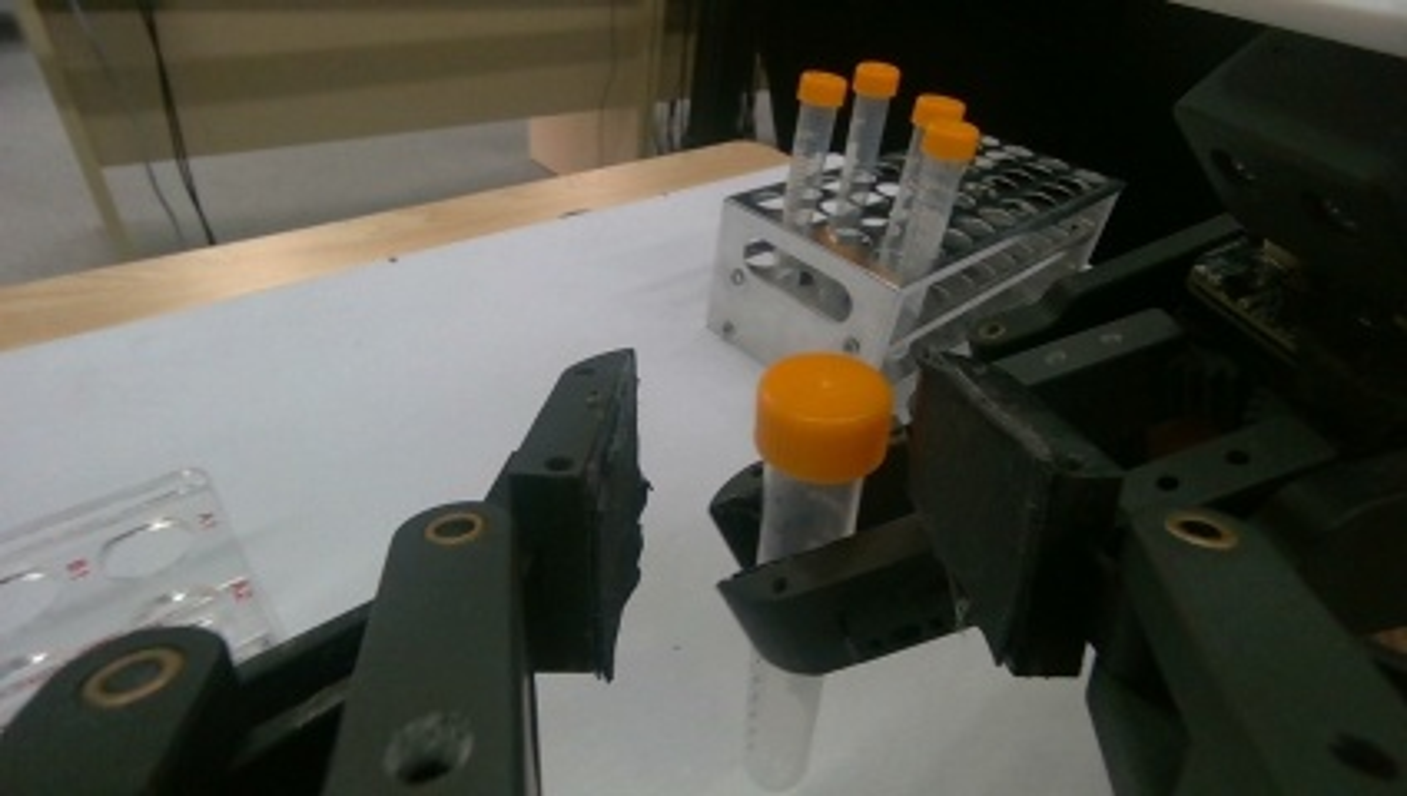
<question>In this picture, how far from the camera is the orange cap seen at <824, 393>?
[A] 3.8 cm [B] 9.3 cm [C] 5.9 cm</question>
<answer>B</answer>
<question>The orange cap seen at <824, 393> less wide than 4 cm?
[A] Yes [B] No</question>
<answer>A</answer>
